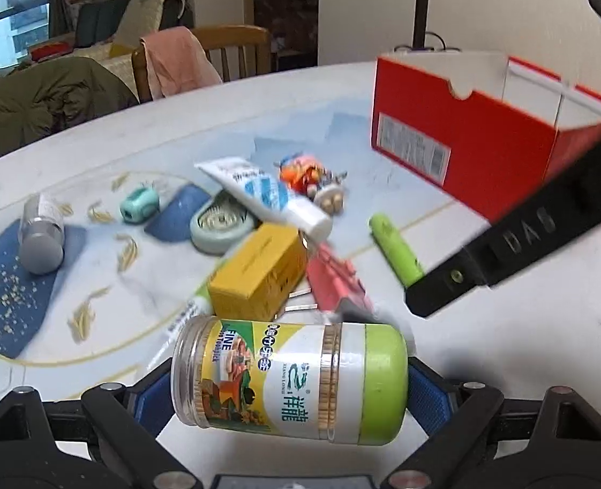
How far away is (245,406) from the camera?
0.119 metres

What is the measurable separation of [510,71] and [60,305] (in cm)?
62.9

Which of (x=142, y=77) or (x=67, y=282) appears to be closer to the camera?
(x=67, y=282)

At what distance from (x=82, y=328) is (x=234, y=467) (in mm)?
142

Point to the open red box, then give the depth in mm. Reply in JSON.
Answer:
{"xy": [468, 136], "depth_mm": 323}

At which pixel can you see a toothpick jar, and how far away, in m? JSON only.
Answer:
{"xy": [292, 383], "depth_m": 0.119}

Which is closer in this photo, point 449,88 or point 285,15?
point 449,88

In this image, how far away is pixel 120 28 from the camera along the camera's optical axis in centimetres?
208.3

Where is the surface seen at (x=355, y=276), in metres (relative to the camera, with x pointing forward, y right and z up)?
(0.269, 0.037, -0.022)

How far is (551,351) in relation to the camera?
0.224 metres

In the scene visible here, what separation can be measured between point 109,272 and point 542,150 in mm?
345

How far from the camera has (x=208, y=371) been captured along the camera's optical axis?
121 mm

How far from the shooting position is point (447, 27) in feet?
2.828

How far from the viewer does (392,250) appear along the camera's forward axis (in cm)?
28.3

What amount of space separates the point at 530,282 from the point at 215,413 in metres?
0.260

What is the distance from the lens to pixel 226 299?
0.225m

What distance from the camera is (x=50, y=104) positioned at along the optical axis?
3.220 ft

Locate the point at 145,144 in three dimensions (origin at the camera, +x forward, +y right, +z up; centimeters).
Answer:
(46.0, -19.0, 12.5)

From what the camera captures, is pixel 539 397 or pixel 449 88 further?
pixel 449 88
